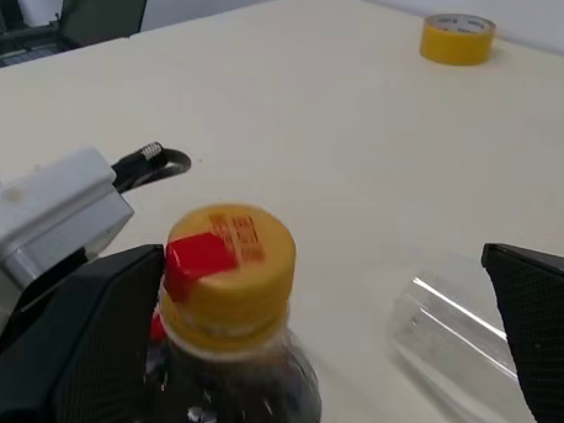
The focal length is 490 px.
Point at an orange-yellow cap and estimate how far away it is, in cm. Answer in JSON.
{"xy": [229, 253], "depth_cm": 10.6}
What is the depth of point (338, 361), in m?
0.265
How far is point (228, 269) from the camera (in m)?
0.102
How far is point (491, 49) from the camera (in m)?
0.607
